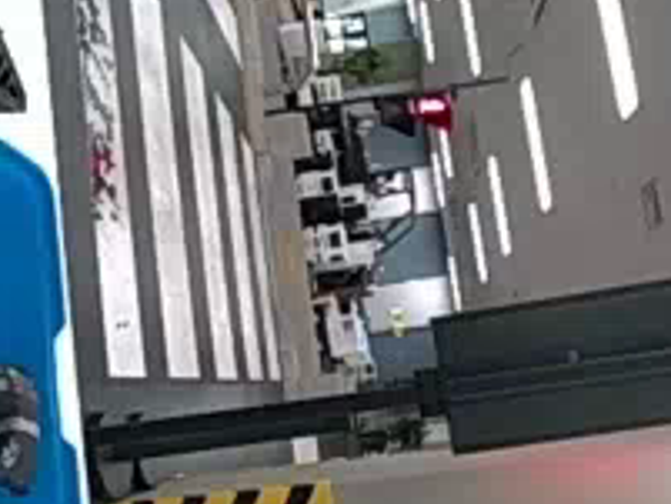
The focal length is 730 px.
Q: Distance of point (402, 318) from the lens? Reply in plain English.
A: Measured from the camera, point (402, 318) is 8.43 m away.
Q: quick check: point (609, 21) or point (68, 215) closer to cam? Reply in plain English.
A: Looking at point (609, 21) and point (68, 215), the camera sits closer to point (68, 215).
Q: Kindly provide the distance between point (642, 135) and point (609, 21). Reply in plain English.
A: Point (642, 135) and point (609, 21) sit about 0.74 m from each other.
